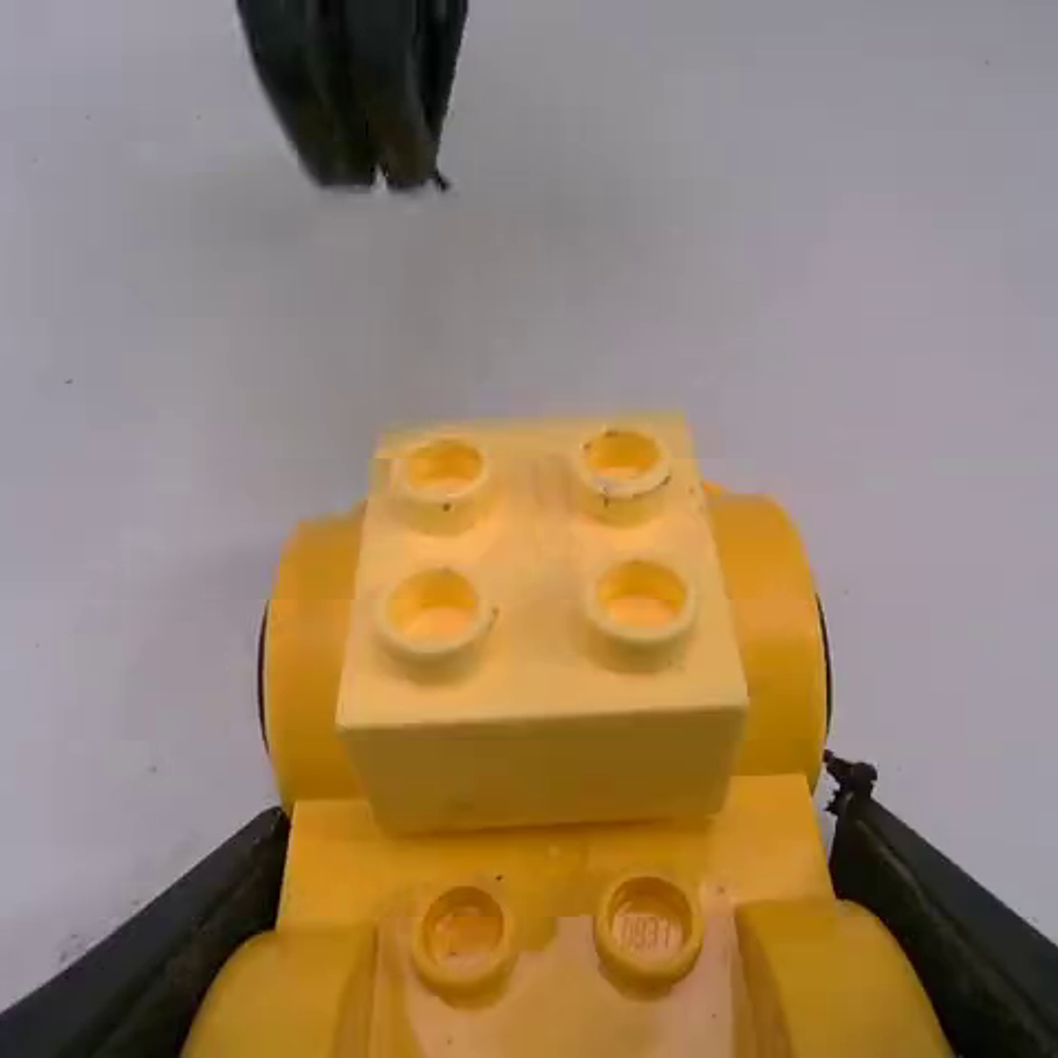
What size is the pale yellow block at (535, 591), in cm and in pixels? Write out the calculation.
Actual size: about 3.7 cm
Edge pixels: (527, 423), (547, 825)
Size in pixels = sqrt((547 - 527)^2 + (825 - 423)^2) = 402 px
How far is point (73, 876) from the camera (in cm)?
10.1
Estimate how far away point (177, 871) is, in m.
0.101
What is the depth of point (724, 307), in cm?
16.0
